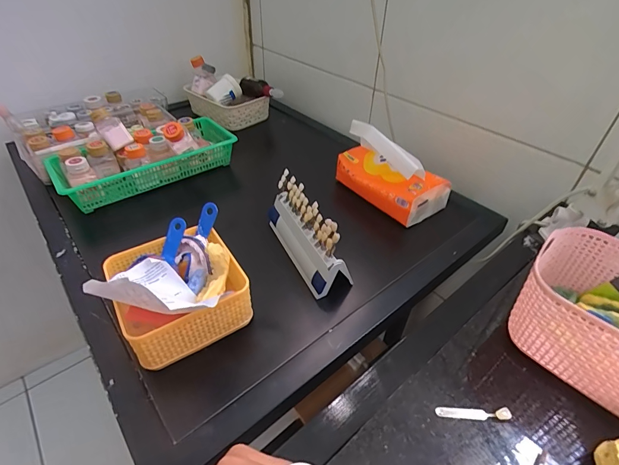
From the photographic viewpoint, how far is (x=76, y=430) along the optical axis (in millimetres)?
1162

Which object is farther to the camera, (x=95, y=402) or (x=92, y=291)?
(x=95, y=402)

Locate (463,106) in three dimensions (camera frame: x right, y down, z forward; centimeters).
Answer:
(41.4, -34.1, 94.4)

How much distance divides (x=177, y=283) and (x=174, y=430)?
0.15 meters

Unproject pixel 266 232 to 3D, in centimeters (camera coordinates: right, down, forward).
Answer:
(-7.1, 0.0, 57.7)

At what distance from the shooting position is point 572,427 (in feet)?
0.90

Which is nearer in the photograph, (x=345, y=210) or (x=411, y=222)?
(x=411, y=222)

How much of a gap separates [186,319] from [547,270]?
0.37 meters

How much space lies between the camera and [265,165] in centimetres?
89.4

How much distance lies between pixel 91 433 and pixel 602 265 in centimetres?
145.8

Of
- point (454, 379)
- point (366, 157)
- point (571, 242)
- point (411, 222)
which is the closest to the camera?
point (454, 379)

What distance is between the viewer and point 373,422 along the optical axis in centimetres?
27.2

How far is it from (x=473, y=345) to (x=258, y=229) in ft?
1.18

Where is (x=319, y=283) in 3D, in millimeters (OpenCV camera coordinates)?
(13, 66, 452)

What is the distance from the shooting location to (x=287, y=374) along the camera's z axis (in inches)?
14.73

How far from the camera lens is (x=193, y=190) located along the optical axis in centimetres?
70.9

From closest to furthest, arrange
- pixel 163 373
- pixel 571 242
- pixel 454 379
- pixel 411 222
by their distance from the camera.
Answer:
1. pixel 454 379
2. pixel 571 242
3. pixel 163 373
4. pixel 411 222

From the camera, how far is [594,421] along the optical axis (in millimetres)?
280

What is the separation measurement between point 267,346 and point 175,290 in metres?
0.13

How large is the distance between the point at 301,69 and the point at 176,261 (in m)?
0.91

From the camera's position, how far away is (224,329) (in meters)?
0.40

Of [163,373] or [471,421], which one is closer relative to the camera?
[471,421]

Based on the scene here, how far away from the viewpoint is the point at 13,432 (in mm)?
1106
